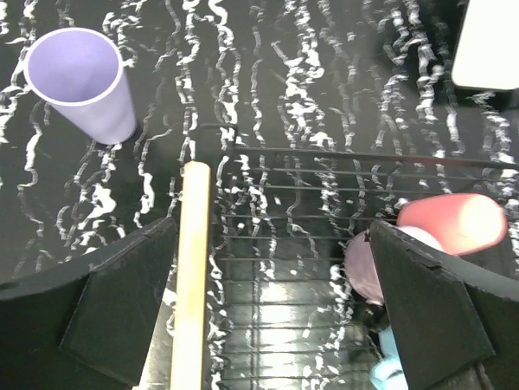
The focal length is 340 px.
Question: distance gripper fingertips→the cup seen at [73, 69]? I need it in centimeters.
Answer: 34.7cm.

